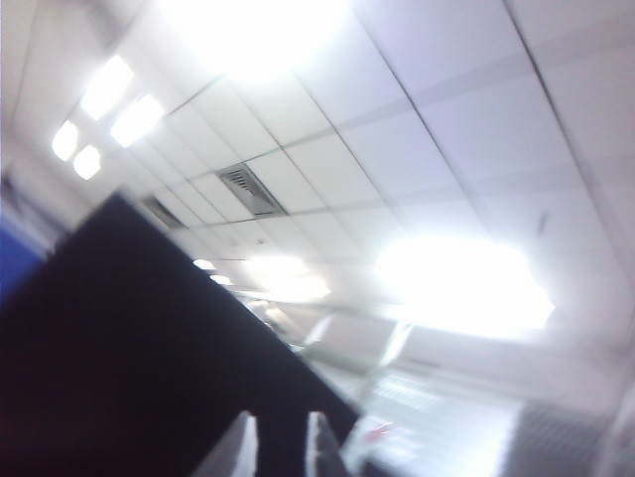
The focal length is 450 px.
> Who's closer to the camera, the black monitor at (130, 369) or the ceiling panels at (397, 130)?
black monitor
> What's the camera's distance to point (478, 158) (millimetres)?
1970
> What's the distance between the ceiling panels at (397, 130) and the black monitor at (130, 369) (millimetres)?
1736
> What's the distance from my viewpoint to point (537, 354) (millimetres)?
2673
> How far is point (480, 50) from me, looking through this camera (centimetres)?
161.9
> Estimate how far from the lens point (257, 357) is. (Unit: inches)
29.1
